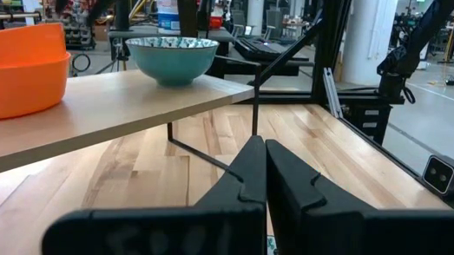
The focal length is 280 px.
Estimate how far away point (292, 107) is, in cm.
67.7
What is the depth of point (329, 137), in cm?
55.0
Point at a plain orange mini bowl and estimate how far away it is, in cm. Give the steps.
Position in the image: (20, 51)
Opposite edges: (7, 30), (20, 115)
Apparent size = sqrt((20 - 7)^2 + (115 - 30)^2) = 86 px
Physical size: about 7.9 cm
Distance = focal length * physical size / apparent size = 280 * 7.9 / 86 = 25.7 cm
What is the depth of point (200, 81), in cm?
40.4
